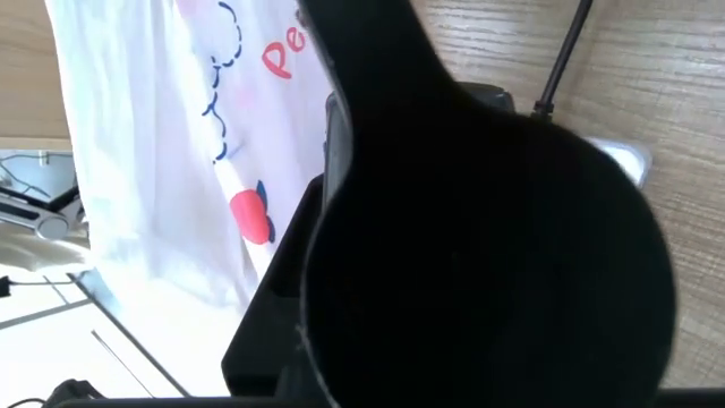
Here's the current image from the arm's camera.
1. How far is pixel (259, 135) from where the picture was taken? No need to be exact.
Approximately 7 inches.
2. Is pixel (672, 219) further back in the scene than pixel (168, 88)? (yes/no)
No.
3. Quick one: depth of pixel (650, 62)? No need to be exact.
Approximately 6 inches.
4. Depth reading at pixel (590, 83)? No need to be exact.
Approximately 7 inches.
